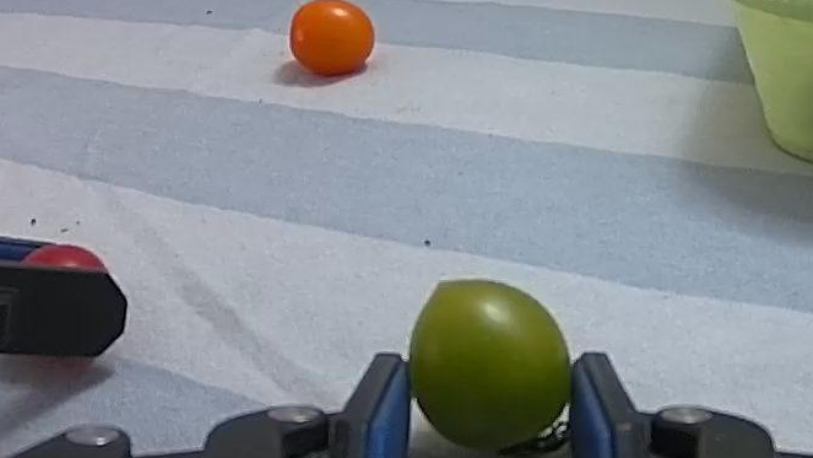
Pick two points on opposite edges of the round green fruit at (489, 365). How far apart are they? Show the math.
Physical span ≈ 2.9 cm
Opposite edges: (489, 279), (489, 453)
Span in pixels = 453 - 279 = 174 px
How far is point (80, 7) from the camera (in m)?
0.433
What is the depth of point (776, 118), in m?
0.258
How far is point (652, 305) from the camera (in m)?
0.205
